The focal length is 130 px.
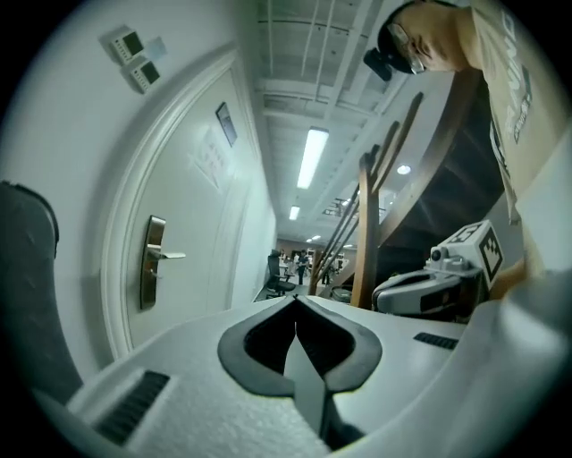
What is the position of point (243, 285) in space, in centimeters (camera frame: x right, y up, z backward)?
(-61.9, -77.5, -170.5)

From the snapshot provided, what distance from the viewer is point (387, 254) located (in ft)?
3.988

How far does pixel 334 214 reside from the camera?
324.1 centimetres

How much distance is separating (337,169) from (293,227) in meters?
2.014

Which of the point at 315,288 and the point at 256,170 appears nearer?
the point at 256,170

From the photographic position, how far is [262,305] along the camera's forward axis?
89mm

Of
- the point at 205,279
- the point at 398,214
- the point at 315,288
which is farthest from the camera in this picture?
the point at 315,288

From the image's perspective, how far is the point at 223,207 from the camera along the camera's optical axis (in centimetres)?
93.8

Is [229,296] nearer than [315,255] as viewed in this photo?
Yes

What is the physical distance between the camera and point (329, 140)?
154.7 centimetres

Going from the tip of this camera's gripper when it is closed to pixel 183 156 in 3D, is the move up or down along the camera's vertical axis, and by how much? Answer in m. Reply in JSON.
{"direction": "up", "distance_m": 0.376}

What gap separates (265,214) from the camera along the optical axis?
99.05 inches

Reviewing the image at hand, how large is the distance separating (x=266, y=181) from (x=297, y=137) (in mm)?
811

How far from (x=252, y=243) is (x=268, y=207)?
0.971 metres

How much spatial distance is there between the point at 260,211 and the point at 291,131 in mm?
1216

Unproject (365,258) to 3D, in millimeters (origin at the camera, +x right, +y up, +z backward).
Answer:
(700, -278, -1135)

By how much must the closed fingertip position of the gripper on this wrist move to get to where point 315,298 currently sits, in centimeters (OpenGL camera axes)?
(1.3, -0.3, 0.9)

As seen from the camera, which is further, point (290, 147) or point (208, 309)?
point (290, 147)

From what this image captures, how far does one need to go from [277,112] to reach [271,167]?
1.176m

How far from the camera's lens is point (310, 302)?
0.309 feet

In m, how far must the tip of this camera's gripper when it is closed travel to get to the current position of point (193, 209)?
0.737

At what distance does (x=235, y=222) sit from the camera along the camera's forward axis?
1.186 meters

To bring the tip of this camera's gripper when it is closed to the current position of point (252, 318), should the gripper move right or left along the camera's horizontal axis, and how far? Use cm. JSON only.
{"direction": "left", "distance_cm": 3.0}

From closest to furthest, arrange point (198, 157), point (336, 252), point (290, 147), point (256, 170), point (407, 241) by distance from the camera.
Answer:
point (198, 157) < point (407, 241) < point (256, 170) < point (290, 147) < point (336, 252)

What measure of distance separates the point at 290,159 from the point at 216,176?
161.1 centimetres

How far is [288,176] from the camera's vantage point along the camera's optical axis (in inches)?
102.29

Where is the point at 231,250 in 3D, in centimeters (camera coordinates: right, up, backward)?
(-53.5, -19.8, -119.9)
